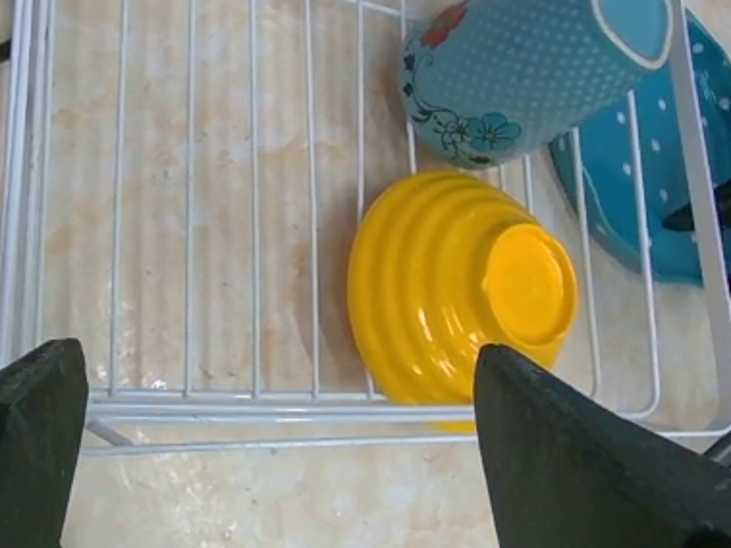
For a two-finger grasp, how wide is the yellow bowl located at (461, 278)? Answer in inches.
4.0 in
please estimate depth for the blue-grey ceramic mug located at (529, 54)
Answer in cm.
35.0 cm
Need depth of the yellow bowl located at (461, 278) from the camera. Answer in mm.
348 mm
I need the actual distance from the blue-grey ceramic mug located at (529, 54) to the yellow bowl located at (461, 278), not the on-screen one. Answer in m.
0.098 m
